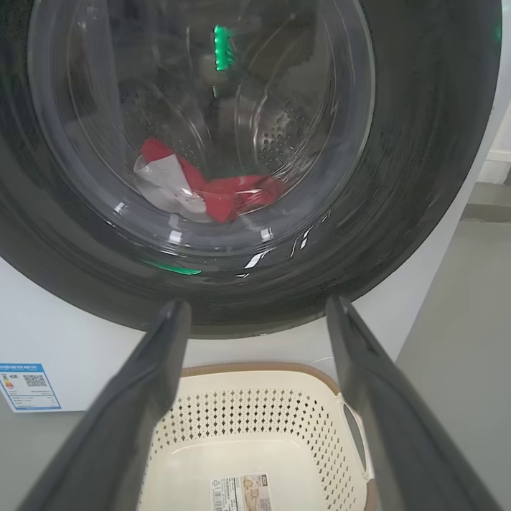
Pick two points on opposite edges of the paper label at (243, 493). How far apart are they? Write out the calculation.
Physical size: about 7.8 cm
Edges: (212, 493), (269, 493)
Size in the image = 269 - 212 = 57 px
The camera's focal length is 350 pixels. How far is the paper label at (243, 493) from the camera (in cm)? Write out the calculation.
Depth = focal length * physical size / size in the image = 350 * 7.8 / 57 = 47.9 cm
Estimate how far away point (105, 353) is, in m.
0.45
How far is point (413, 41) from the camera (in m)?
0.29
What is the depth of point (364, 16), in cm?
28.7
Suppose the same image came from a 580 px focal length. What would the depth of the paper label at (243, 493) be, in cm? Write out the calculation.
Depth = focal length * physical size / size in the image = 580 * 7.8 / 57 = 79.4 cm
